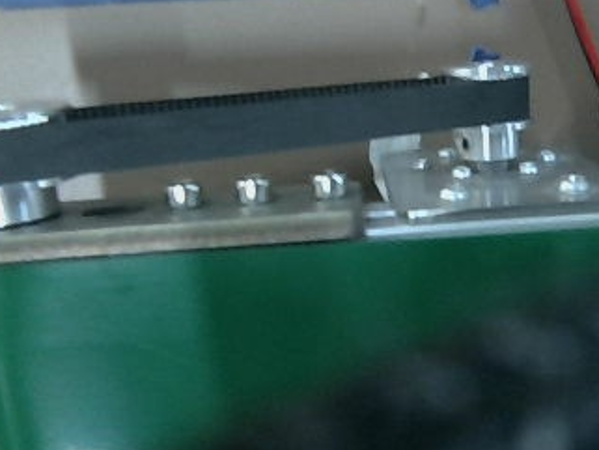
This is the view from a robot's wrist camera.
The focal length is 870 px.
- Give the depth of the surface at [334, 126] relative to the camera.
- Roughly 0.178 meters.
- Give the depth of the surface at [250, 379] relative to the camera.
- Roughly 0.172 meters.
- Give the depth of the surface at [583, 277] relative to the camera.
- Roughly 0.164 meters.
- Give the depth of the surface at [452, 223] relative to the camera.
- Roughly 0.165 meters.
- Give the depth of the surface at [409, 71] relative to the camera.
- Roughly 0.226 meters.
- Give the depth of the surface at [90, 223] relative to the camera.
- Roughly 0.168 meters.
